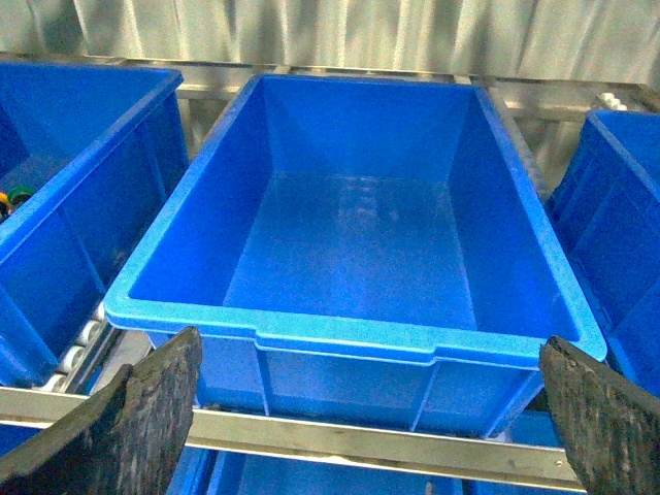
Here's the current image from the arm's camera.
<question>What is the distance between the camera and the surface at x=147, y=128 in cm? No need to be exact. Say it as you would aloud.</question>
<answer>fifty-six centimetres</answer>
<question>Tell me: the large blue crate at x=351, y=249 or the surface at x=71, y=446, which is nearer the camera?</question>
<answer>the surface at x=71, y=446</answer>
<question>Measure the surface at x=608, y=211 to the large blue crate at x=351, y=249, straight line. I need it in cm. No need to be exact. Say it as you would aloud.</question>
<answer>thirty-three centimetres</answer>
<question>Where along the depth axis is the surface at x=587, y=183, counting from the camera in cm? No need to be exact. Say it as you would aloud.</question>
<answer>fifty-four centimetres</answer>
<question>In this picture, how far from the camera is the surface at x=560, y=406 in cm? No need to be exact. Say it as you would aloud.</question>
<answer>nine centimetres</answer>
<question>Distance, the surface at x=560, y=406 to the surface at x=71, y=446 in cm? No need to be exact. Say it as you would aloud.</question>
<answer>ten centimetres</answer>
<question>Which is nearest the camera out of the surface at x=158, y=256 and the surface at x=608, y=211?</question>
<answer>the surface at x=158, y=256</answer>
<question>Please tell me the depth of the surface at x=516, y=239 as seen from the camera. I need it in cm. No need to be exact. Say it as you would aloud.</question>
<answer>thirty-nine centimetres</answer>
